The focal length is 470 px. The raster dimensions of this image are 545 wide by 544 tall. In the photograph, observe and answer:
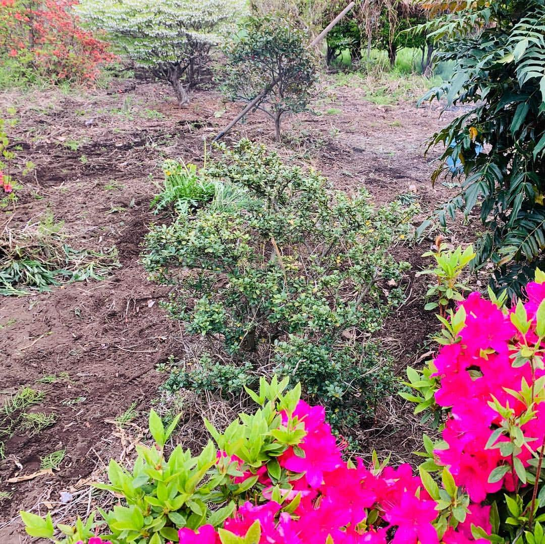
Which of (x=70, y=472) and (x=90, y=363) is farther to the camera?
(x=90, y=363)

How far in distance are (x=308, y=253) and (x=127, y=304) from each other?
52.4 inches

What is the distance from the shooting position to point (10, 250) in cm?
341

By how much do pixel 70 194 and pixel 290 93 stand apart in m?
2.74

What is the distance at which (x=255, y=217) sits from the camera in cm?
225

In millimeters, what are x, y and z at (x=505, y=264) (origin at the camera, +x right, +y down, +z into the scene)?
(1109, -36, 2250)

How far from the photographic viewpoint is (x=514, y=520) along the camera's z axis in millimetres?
896

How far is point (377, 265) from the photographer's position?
209cm

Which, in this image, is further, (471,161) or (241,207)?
(241,207)

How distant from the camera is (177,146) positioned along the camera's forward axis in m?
5.59

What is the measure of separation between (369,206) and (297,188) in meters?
0.37

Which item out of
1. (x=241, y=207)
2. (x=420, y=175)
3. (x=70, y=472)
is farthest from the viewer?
(x=420, y=175)

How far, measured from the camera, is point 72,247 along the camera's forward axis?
3.69m

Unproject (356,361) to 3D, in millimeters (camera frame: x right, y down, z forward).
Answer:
(384, 413, 2172)

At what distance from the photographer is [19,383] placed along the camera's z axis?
8.28ft

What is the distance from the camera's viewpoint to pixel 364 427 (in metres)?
2.17

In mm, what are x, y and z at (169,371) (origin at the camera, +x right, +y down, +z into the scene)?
(-493, 477, 2268)

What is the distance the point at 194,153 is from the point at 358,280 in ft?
12.1

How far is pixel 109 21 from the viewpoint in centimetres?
653

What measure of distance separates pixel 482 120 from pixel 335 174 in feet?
8.52

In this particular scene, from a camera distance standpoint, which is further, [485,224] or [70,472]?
[485,224]

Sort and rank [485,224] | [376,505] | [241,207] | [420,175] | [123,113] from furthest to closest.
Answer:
[123,113] > [420,175] > [241,207] > [485,224] > [376,505]

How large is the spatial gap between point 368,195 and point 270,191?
0.50 m
